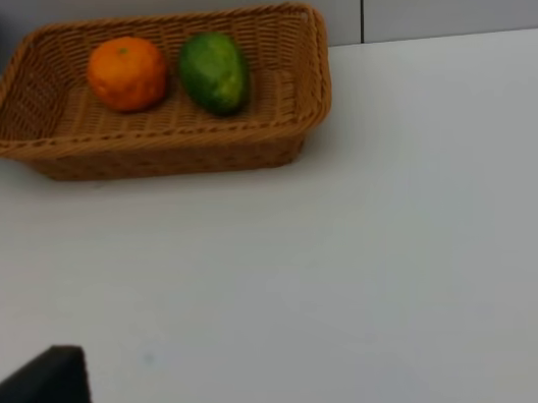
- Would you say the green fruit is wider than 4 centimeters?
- yes
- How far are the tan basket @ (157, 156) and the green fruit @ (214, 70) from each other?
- 10.6 centimeters
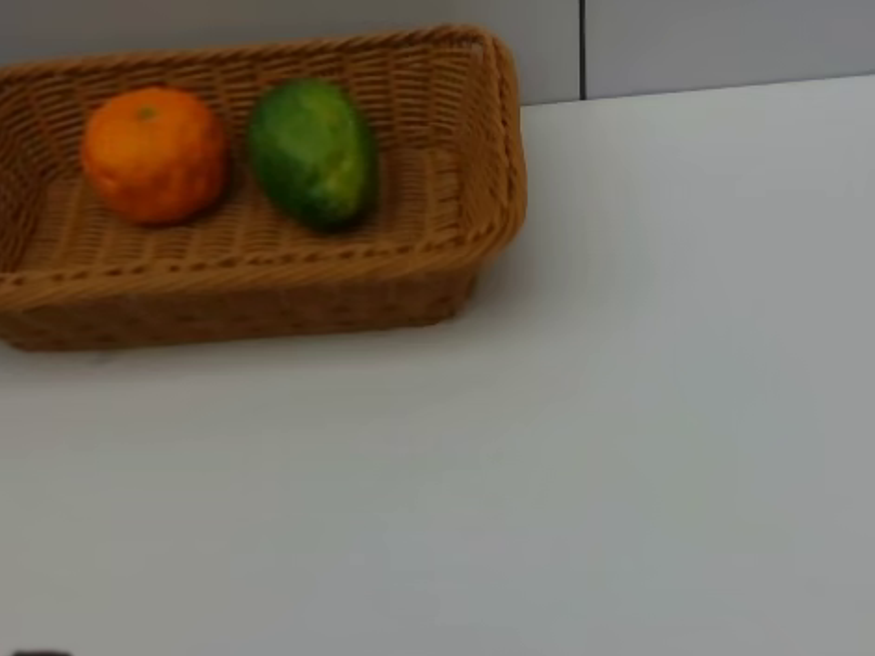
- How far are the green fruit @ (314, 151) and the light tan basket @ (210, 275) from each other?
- 11.5 centimeters
